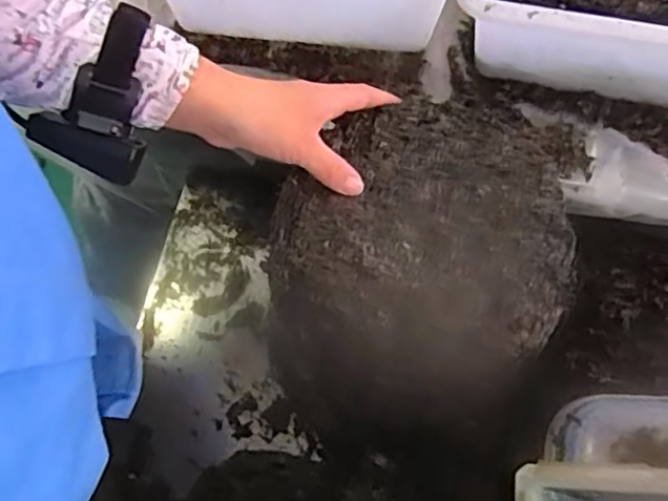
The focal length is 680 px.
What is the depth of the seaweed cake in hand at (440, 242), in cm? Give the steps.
Edges: (421, 97), (421, 423)
Physical size ≈ 22.5 cm
Size in pixels = 423 - 97 = 326 px
Distance from the camera = focal length * physical size / size in pixels = 680 * 22.5 / 326 = 46.9 cm
